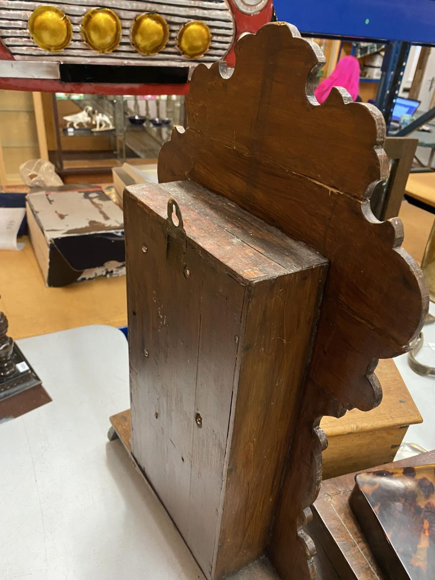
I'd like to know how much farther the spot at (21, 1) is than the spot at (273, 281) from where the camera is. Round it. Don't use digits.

twenty-seven centimetres

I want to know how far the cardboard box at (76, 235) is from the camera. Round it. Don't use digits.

one hundred eighty centimetres

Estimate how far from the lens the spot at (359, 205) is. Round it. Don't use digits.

ninety centimetres

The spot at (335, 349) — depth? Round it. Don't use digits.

ninety-seven centimetres

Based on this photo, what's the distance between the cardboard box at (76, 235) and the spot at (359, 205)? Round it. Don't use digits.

one hundred eight centimetres

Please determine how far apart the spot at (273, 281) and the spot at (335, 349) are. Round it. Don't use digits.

fifteen centimetres

